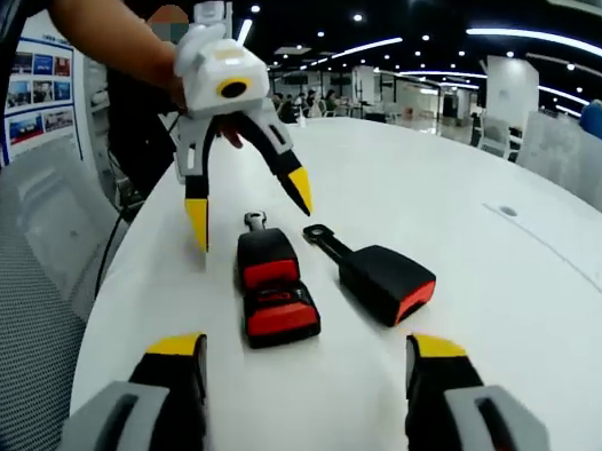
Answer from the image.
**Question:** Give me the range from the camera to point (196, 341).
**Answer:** 0.130 m

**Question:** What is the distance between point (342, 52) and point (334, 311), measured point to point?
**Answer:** 6.844 m

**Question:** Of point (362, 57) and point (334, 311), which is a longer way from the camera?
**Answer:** Point (362, 57)

